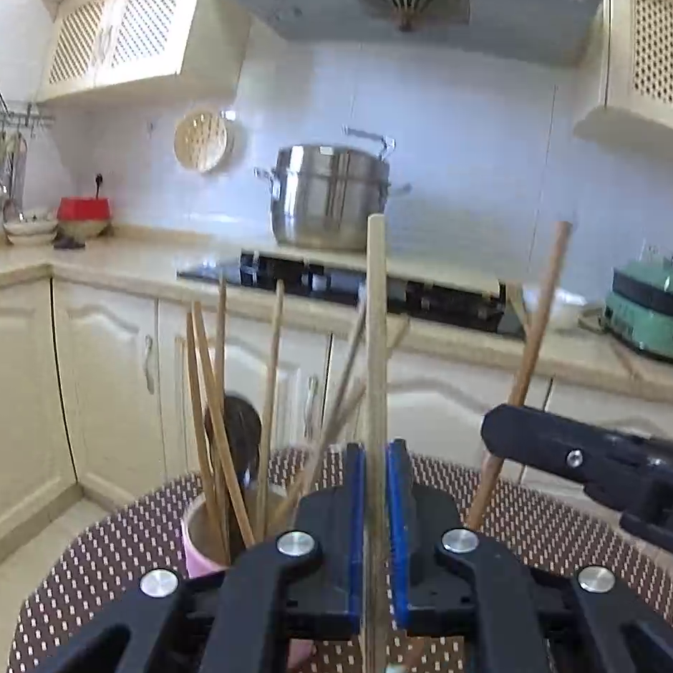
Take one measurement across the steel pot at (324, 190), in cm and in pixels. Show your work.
Physical size ≈ 27.3 cm
Edge pixels: (272, 215), (388, 178)
Apparent size = sqrt((388 - 272)^2 + (215 - 178)^2) = 122 px
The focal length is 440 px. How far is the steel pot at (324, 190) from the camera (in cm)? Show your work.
Distance from the camera = focal length * physical size / apparent size = 440 * 27.3 / 122 = 98.5 cm
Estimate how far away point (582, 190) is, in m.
1.070
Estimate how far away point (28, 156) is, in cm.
111.9
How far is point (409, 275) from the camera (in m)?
0.838
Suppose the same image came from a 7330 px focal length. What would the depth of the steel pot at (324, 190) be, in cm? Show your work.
Distance from the camera = focal length * physical size / apparent size = 7330 * 27.3 / 122 = 1640.2 cm
